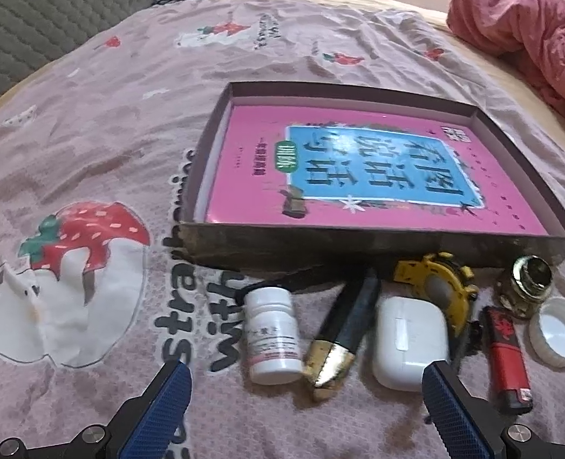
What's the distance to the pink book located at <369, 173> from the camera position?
26.9 centimeters
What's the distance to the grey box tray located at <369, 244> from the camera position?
19.0 centimeters
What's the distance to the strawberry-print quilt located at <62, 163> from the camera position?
26.7 centimeters
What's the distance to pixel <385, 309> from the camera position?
17.9 centimeters
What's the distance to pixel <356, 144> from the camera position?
30.2 centimeters
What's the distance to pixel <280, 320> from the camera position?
16.3 centimeters
